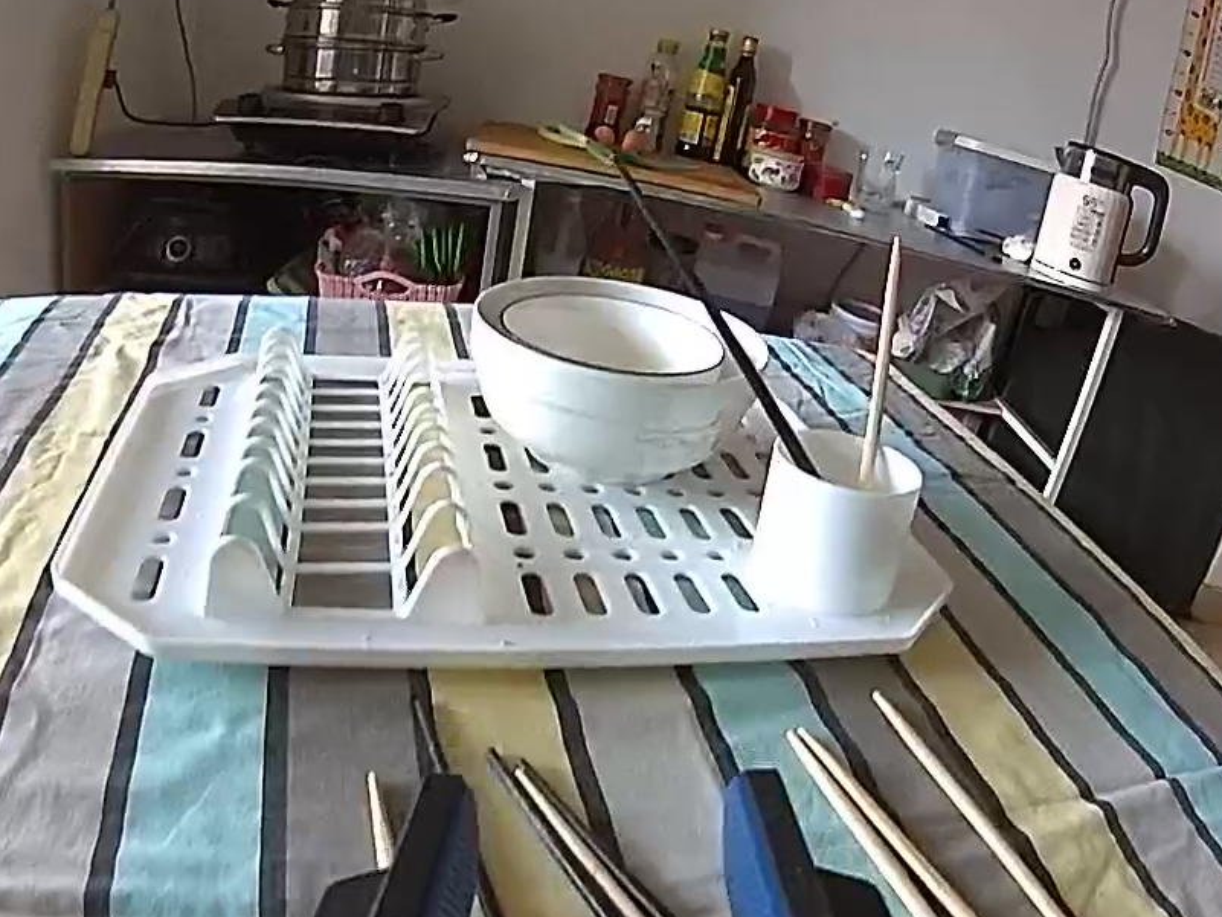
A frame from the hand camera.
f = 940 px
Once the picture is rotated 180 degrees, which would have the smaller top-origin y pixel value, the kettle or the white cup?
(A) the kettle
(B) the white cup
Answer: (B)
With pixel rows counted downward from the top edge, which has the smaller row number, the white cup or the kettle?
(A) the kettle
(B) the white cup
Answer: (A)
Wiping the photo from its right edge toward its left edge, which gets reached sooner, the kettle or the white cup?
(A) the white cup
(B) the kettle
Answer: (B)
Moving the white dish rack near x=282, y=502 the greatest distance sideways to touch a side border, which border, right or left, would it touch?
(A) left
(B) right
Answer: (B)
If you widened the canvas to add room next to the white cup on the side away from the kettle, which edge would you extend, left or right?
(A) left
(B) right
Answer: (A)
